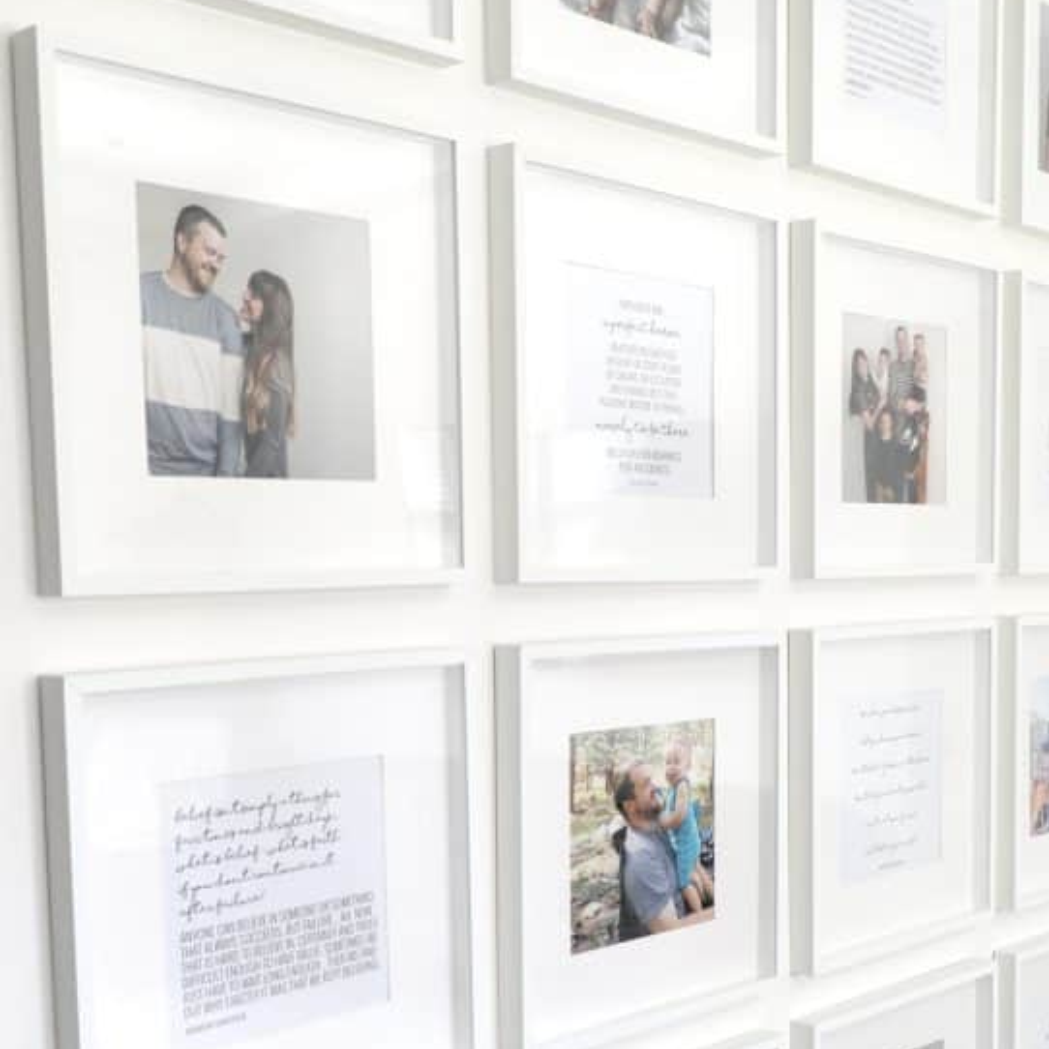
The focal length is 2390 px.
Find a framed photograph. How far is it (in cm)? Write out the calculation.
Location: (233, 335)
Edge pixels: (138, 70), (324, 585)
Size in pixels = sqrt((324 - 138)**2 + (585 - 70)**2) = 548 px
Actual size ~ 50.8 cm
Distance from the camera = focal length * actual size / size in pixels = 2390 * 50.8 / 548 = 221.6 cm
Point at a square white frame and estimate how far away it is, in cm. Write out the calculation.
Location: (117, 401)
Edge pixels: (66, 35), (320, 587)
Size in pixels = sqrt((320 - 66)**2 + (587 - 35)**2) = 608 px
Actual size ~ 55.5 cm
Distance from the camera = focal length * actual size / size in pixels = 2390 * 55.5 / 608 = 218.2 cm
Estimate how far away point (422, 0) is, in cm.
237.5
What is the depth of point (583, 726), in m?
2.575
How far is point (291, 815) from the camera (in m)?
2.296
